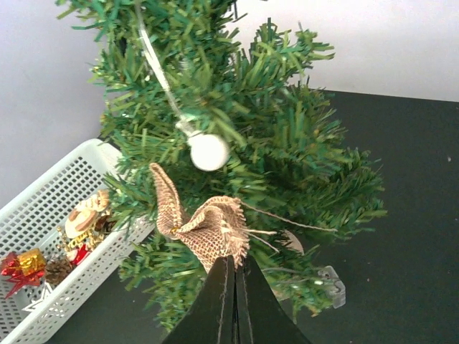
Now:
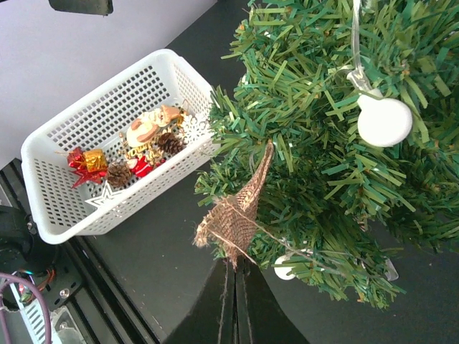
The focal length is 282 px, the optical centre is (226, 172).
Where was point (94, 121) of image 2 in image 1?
[28, 221]
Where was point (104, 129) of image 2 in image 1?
[40, 227]
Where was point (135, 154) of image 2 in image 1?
[75, 245]
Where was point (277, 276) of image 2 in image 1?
hidden
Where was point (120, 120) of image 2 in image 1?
[56, 214]
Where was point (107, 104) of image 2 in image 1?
[40, 201]
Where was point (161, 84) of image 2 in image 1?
[94, 172]
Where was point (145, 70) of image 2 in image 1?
[76, 161]
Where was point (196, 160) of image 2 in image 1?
[135, 236]
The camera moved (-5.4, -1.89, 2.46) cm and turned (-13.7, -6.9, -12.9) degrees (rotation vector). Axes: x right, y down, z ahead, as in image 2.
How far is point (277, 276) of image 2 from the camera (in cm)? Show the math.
In image 1: hidden, so can't triangulate
Depth by eye ≈ 40.7 cm
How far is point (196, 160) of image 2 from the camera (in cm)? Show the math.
In image 1: (135, 236)
Lens distortion: small
Without the rotation = (135, 236) rotated by (13.7, 6.9, 12.9) degrees = (168, 150)
Parallax in x = 168 - 196 = -28 px
Pixels from centre = 168 - 226 = -58 px
Depth = (focal length * move right - pixels from centre * move ahead) / parallax = (282 * (-5.4) - (-58) * 2.46) / (-28) = (-1522.8 - (-142.68)) / (-28) = -1380.12 / (-28) = 49.3 cm
